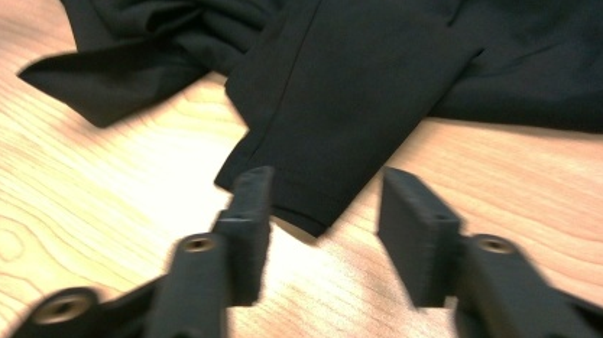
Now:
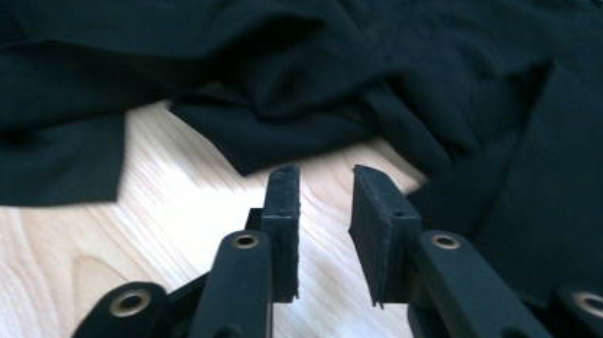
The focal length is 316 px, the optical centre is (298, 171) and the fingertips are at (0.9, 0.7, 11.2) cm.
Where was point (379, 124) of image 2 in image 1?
[201, 59]
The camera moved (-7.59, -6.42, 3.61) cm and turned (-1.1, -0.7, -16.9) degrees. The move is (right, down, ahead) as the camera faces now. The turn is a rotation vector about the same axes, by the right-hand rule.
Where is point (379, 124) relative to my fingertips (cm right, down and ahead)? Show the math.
In image 1: (201, 59)
Lens distortion: small
Corrected for the turn = (201, 59) rotated by (1.1, 0.7, 16.9) degrees = (242, 30)
Disparity in x = 242 - 379 = -137 px
Pixels from centre = 242 - 298 = -56 px
Depth = (focal length × move right - pixels from centre × move ahead) / disparity = (316 × (-7.59) - (-56) × 3.61) / (-137) = (-2398.44 - (-202.16)) / (-137) = -2196.28 / (-137) = 16.0 cm
Right of the camera = (x - centre x) × depth / focal length = (379 - 298) × 16.0 / 316 = 4.1 cm
Down from the camera = (y - centre y) × depth / focal length = (124 - 171) × 16.0 / 316 = -2.4 cm
Offset = (right, down, depth) - fingertips = (4.1, -2.4, 16.0) - (0.9, 0.7, 11.2) = (3.2, -3.1, 4.8) cm
Between the fingers? no
